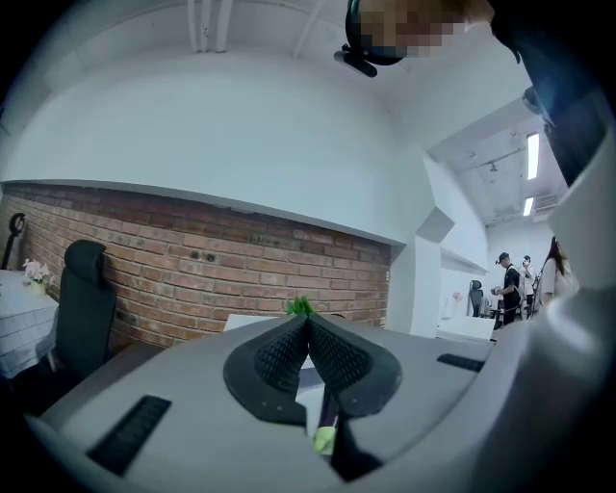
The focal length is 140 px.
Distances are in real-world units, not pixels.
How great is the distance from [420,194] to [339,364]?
41.45 inches

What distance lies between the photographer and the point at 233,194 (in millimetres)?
478

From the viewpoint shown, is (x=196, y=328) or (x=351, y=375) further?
(x=196, y=328)

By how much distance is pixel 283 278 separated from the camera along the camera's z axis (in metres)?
0.64

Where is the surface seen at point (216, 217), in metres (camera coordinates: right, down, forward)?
(-0.394, -0.119, 0.561)

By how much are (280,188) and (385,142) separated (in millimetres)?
986

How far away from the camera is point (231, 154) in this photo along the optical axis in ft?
1.60

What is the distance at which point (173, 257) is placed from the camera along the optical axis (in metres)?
0.47

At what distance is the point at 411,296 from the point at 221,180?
111.4cm

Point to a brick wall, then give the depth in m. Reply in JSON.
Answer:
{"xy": [192, 259], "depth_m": 0.502}

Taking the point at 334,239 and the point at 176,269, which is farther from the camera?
the point at 334,239

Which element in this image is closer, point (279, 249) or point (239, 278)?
point (239, 278)

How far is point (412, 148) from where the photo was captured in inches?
32.04

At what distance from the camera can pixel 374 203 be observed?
2.444 feet

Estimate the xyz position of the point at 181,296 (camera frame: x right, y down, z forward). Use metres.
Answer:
(-0.512, 0.209, 0.462)

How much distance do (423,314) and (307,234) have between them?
89.6 centimetres

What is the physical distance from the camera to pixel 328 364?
0.08m

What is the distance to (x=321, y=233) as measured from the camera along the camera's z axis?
2.451ft
